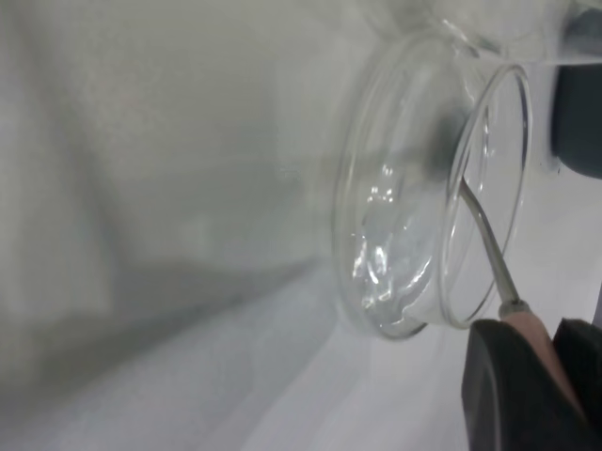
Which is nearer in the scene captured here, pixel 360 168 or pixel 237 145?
pixel 237 145

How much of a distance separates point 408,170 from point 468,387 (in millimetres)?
70

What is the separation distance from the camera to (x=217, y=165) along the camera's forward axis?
0.344ft

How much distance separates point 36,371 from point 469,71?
0.169 metres

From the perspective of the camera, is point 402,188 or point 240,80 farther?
point 402,188

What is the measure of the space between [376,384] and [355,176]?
0.256 ft

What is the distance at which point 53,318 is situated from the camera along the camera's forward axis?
83 mm

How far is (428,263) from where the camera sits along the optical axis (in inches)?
8.11

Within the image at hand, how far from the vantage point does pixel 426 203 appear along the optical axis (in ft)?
0.630

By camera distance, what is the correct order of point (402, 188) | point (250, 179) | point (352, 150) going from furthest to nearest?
1. point (402, 188)
2. point (352, 150)
3. point (250, 179)

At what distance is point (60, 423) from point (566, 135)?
31.4 cm

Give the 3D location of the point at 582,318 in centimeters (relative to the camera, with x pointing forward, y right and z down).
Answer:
(63.6, 30.1, 9.4)

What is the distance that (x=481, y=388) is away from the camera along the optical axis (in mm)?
114

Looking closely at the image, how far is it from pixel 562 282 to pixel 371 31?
1.283ft

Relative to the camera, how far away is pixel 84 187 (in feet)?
0.272

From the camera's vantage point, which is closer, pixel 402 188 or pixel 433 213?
pixel 402 188

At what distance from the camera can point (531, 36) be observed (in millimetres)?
265

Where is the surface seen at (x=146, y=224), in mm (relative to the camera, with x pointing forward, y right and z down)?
(94, -26, -1)

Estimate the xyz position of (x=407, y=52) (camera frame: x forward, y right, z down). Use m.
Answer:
(0.156, 0.027, -0.049)

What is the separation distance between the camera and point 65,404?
0.290ft

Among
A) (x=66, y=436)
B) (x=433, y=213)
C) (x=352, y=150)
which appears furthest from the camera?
(x=433, y=213)

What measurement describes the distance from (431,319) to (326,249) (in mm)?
96

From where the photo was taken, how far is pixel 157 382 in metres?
0.104
